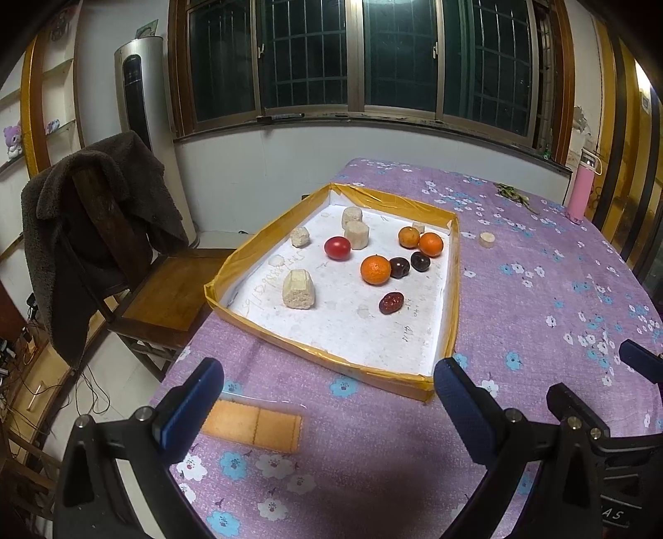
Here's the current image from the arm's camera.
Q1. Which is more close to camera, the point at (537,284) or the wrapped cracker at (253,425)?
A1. the wrapped cracker at (253,425)

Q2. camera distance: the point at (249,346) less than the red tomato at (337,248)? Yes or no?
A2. yes

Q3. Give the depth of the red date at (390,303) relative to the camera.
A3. around 25.2 cm

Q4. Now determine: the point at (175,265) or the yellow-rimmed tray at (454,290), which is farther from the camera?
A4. the point at (175,265)

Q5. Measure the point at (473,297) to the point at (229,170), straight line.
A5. around 176.2 cm

